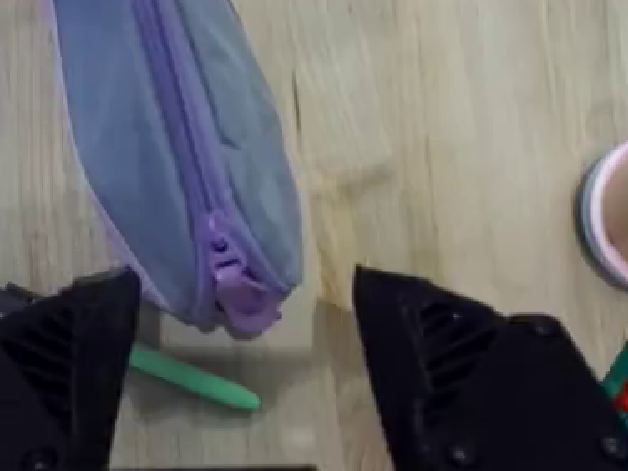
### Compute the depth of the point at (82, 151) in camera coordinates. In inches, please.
9.4

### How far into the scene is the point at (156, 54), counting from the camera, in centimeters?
19.8

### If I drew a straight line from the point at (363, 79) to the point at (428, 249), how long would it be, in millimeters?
92

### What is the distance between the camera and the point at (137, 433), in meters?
0.271

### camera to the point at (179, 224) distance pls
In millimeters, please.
198

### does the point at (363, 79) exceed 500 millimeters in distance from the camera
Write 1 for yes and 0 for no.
0

